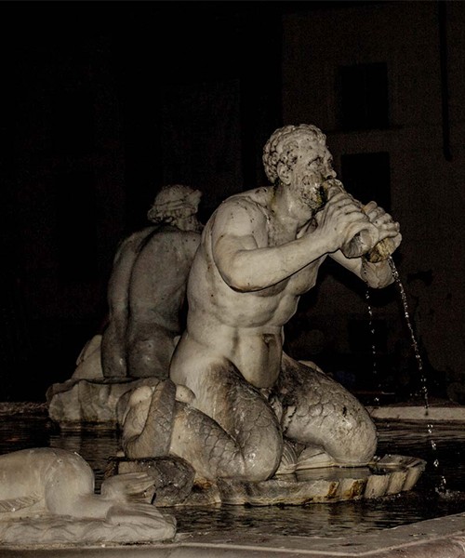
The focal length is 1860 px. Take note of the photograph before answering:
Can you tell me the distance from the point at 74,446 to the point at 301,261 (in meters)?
3.74

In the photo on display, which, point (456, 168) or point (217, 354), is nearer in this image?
point (217, 354)

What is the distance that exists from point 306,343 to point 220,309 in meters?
21.6

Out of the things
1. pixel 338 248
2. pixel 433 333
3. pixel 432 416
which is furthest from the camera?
pixel 433 333

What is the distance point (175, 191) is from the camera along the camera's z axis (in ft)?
44.5

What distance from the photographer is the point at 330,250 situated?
24.4 ft

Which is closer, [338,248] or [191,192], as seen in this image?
[338,248]

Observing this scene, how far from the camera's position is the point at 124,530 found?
19.8 ft

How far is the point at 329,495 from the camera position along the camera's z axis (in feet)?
24.7

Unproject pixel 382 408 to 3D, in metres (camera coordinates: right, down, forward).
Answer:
(1.01, 0.87, 12.54)

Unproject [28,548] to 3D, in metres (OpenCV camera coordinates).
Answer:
(-0.66, 0.87, 5.99)

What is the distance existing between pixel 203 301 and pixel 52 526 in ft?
7.02

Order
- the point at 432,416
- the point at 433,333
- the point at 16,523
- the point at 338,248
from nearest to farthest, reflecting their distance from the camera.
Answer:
the point at 16,523, the point at 338,248, the point at 432,416, the point at 433,333

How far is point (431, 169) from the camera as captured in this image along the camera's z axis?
97.6 ft

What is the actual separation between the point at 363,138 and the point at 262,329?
2232 cm

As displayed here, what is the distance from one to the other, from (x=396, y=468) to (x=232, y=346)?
34.6 inches

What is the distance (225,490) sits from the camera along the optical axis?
754cm

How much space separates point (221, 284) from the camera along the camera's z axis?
7.88m

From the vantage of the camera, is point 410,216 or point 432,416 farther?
point 410,216

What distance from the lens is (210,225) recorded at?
792cm

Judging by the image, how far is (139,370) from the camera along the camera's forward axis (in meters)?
13.8

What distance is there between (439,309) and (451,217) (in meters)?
1.53

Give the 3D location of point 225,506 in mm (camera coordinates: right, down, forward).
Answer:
(-28, 905, 7417)
